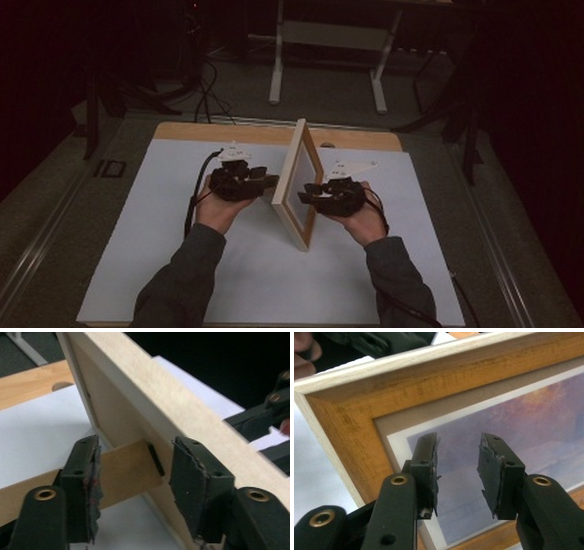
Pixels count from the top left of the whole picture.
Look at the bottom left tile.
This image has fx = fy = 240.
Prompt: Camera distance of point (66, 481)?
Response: 7.2 centimetres.

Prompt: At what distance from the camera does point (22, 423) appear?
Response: 32.1 centimetres.

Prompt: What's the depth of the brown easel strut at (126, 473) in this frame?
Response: 20.0 centimetres.

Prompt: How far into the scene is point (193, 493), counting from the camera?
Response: 8.5 centimetres.

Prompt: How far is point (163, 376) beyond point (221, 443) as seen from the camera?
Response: 2.4 centimetres.

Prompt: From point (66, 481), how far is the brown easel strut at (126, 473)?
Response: 12.9 centimetres.

